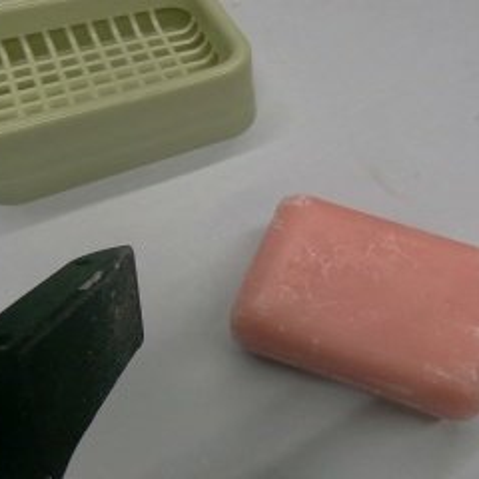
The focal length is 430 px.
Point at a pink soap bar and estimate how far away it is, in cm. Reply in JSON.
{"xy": [366, 306], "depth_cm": 12.5}
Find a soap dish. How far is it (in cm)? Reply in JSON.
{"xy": [74, 88], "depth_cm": 18.7}
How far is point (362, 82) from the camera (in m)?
0.22
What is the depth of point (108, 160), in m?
0.17
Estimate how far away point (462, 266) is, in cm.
13.5
